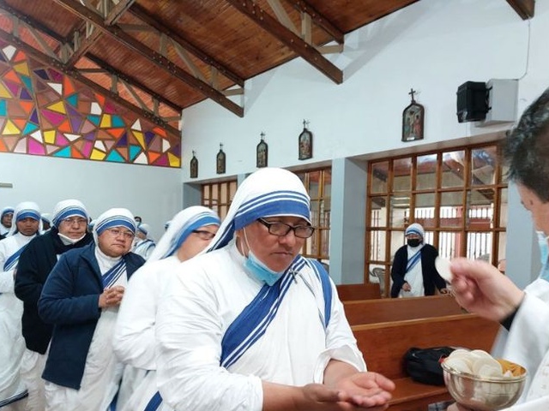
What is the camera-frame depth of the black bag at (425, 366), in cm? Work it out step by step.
Edges: (402, 371), (454, 349)
Physical size across the line of sight ≈ 34.3 cm
Size in the image = √((454 - 402)² + (371 - 349)²) = 56 px
Focal length ≈ 440 px
Distance from the camera = focal length · physical size / size in the image = 440 · 34.3 / 56 = 269.5 cm
